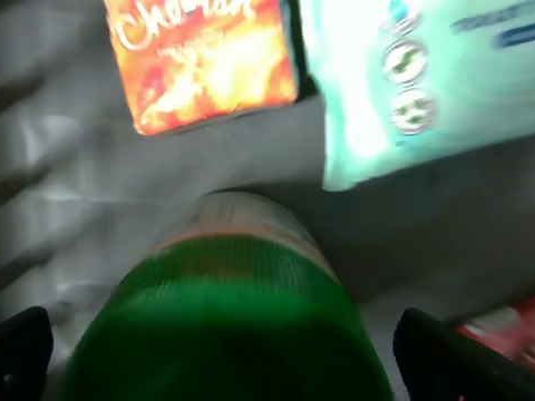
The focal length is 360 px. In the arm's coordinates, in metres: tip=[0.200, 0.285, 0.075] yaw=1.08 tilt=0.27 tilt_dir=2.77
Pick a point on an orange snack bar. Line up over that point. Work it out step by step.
Orange snack bar: at (201, 49)
Spot straight below the gripper: (222, 256)
Gap right in the image: about -0.006 m
Gap up in the image: about 0.075 m
Image right, in the arm's axes = (cos(yaw), sin(yaw)) = (cos(1.08), sin(1.08)) = (0.471, 0.882)
Image up, in the arm's axes = (-sin(yaw), cos(yaw)) = (-0.882, 0.471)
Move = gap right * image right + gap up * image up = -0.006 * (0.471, 0.882) + 0.075 * (-0.882, 0.471) = (-0.069, 0.030) m
Target = tip + move = (0.200, 0.285) + (-0.069, 0.030) = (0.131, 0.315) m
Distance to move = sqrt((-0.069)^2 + 0.030^2) = 0.075 m
Lined up before the move (within 0.02 m)? 0.075 >= 0.02, so no
